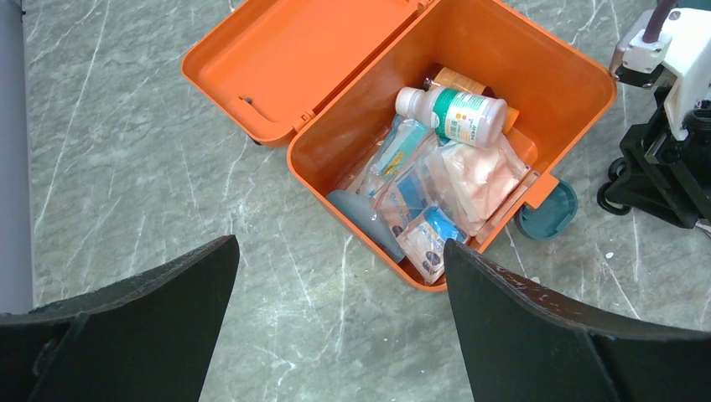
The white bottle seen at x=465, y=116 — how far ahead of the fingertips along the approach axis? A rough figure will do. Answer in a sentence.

Ignoring sideways offset, the white bottle seen at x=465, y=116 is ahead of the fingertips along the gripper's pointing direction by 7 in.

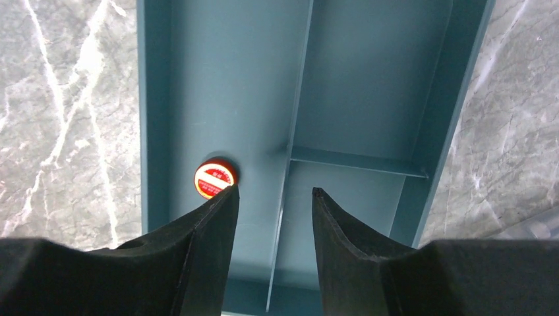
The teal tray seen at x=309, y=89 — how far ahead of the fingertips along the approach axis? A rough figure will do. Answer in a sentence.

Ignoring sideways offset, the teal tray seen at x=309, y=89 is ahead of the fingertips along the gripper's pointing direction by 2 in.

